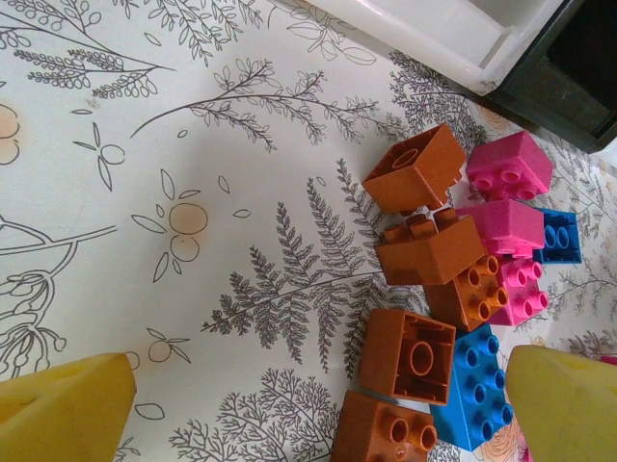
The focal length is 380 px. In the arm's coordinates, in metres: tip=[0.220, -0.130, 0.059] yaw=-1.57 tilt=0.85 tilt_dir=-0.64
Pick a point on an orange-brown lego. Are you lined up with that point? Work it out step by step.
Orange-brown lego: pixel (378, 430)
Where the gripper would land if lowered straight down: (244, 351)
Error right in the picture ≈ 0.044 m
Error up in the picture ≈ -0.029 m
Picture right, in the arm's axes = (cos(yaw), sin(yaw)) = (cos(-1.57), sin(-1.57)) = (0.001, -1.000)
Picture up, in the arm's axes = (-sin(yaw), cos(yaw)) = (1.000, 0.001)
Move = error right × picture right + error up × picture up = 0.044 × (0.001, -1.000) + (-0.029) × (1.000, 0.001) = (-0.029, -0.044) m
Target = tip + move = (0.220, -0.130) + (-0.029, -0.044) = (0.191, -0.174) m
Length of the move = √((-0.029)² + (-0.044)²) = 0.053 m
Lined up (within 0.02 m)? 0.053 ≥ 0.02, so no
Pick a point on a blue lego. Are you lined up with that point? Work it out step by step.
Blue lego: pixel (562, 245)
Where the gripper would land if lowered straight down: (244, 351)
Error right in the picture ≈ 0.194 m
Error up in the picture ≈ 0.049 m
Picture right, in the arm's axes = (cos(yaw), sin(yaw)) = (cos(-1.57), sin(-1.57)) = (0.001, -1.000)
Picture up, in the arm's axes = (-sin(yaw), cos(yaw)) = (1.000, 0.001)
Move = error right × picture right + error up × picture up = 0.194 × (0.001, -1.000) + 0.049 × (1.000, 0.001) = (0.049, -0.194) m
Target = tip + move = (0.220, -0.130) + (0.049, -0.194) = (0.269, -0.324) m
Length of the move = √(0.049² + (-0.194)²) = 0.200 m
Lined up (within 0.02 m)? 0.200 ≥ 0.02, so no
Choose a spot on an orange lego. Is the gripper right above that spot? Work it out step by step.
Orange lego: pixel (406, 363)
Where the gripper would land if lowered straight down: (244, 351)
Error right in the picture ≈ 0.057 m
Error up in the picture ≈ -0.007 m
Picture right, in the arm's axes = (cos(yaw), sin(yaw)) = (cos(-1.57), sin(-1.57)) = (0.001, -1.000)
Picture up, in the arm's axes = (-sin(yaw), cos(yaw)) = (1.000, 0.001)
Move = error right × picture right + error up × picture up = 0.057 × (0.001, -1.000) + (-0.007) × (1.000, 0.001) = (-0.007, -0.057) m
Target = tip + move = (0.220, -0.130) + (-0.007, -0.057) = (0.213, -0.187) m
Length of the move = √((-0.007)² + (-0.057)²) = 0.057 m
Lined up (within 0.02 m)? 0.057 ≥ 0.02, so no
